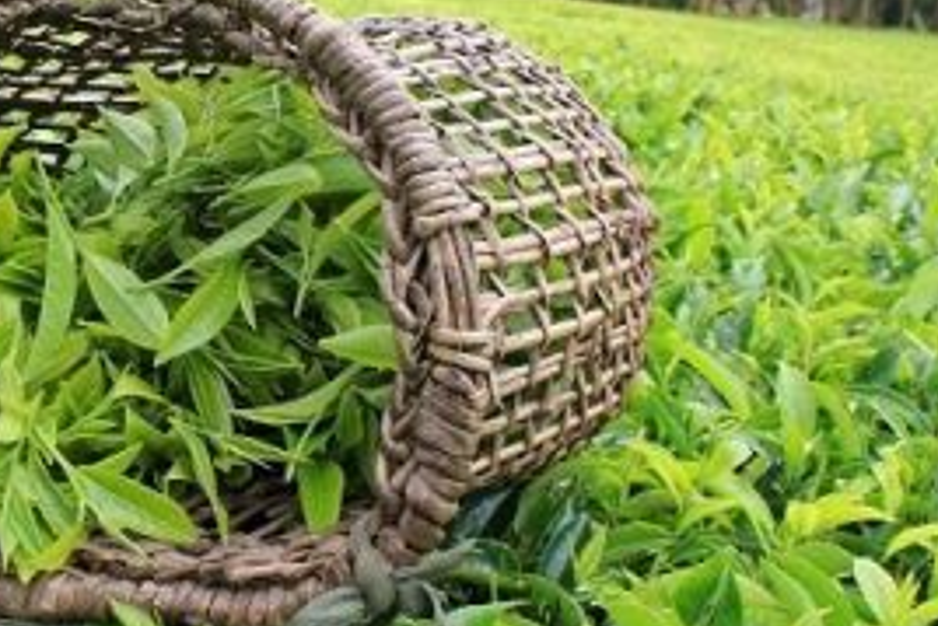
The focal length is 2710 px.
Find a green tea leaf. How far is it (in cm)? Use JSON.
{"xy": [54, 295], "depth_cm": 144.6}
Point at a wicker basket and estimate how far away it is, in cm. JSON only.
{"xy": [439, 169], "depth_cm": 130.9}
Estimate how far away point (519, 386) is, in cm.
132.4
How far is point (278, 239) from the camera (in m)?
1.490
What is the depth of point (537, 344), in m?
1.343
